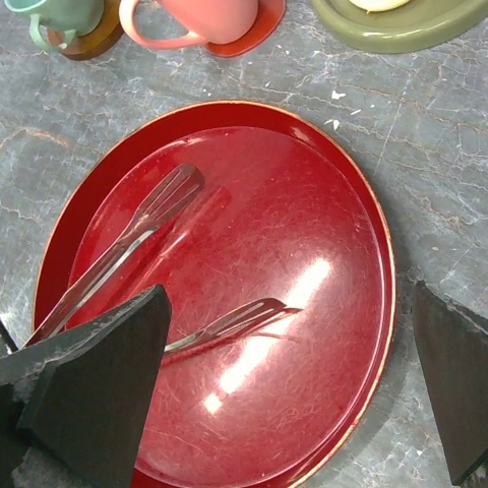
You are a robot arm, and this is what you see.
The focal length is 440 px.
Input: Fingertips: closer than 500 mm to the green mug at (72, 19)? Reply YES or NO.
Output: YES.
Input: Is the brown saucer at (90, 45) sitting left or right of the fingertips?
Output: Left, that's it.
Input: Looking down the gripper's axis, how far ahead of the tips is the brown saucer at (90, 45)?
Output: 35.3 cm more.
